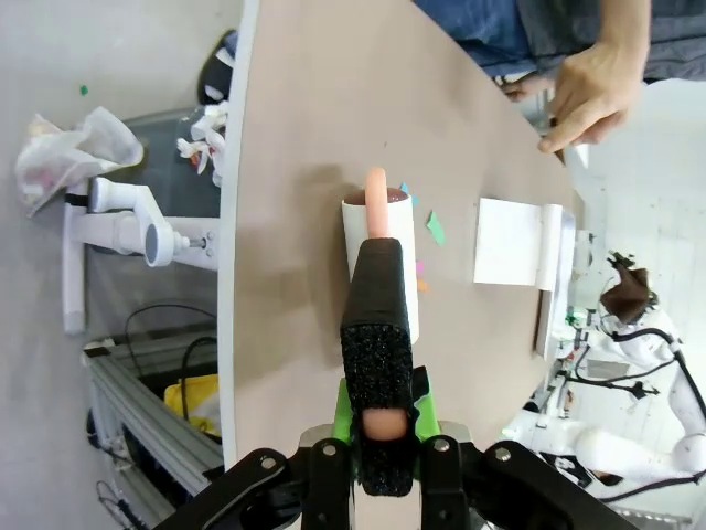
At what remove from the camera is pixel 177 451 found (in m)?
0.478

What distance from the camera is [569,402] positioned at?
8.825 feet

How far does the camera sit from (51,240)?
72.5cm

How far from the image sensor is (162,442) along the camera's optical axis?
0.498m

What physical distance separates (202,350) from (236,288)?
0.900 m

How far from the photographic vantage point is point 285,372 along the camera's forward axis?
0.789ft

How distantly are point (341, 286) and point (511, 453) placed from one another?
0.623 ft

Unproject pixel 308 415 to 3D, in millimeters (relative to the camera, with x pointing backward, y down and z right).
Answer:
(-261, 99, -31)

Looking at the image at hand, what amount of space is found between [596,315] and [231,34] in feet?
9.767

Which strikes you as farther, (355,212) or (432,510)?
(355,212)

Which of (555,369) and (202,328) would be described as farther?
(555,369)

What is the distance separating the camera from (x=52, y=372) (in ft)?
2.418

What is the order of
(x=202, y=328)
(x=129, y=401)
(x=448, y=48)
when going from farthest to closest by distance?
(x=202, y=328)
(x=129, y=401)
(x=448, y=48)

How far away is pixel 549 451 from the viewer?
3.245 ft

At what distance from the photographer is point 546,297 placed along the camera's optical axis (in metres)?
0.809

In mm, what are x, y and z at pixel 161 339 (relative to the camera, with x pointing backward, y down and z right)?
(-955, 179, -501)

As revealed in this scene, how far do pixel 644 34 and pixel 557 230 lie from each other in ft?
0.858
